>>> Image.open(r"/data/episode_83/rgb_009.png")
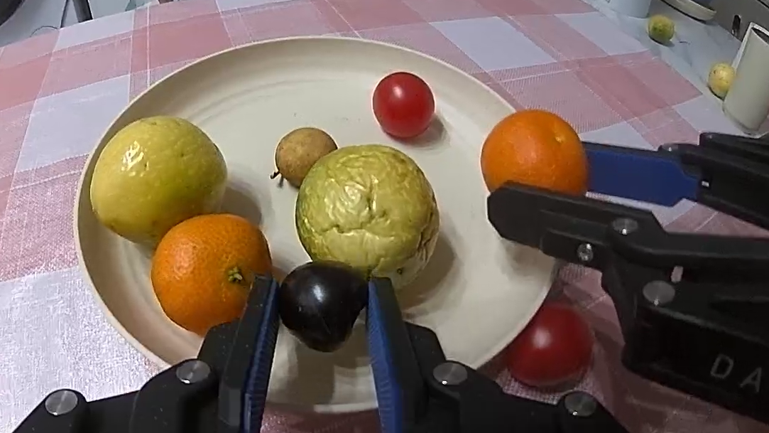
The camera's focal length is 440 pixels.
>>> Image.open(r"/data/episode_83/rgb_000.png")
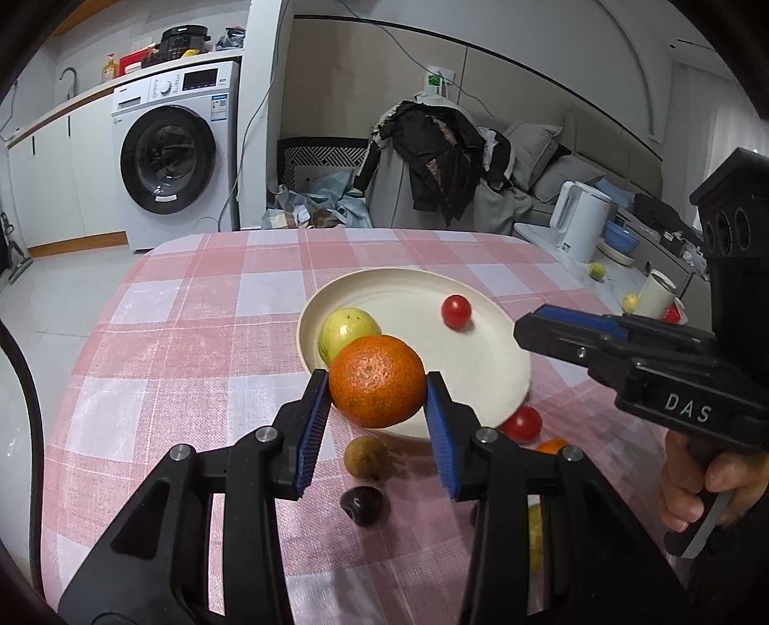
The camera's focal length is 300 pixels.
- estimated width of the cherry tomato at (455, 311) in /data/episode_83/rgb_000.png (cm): 3.5
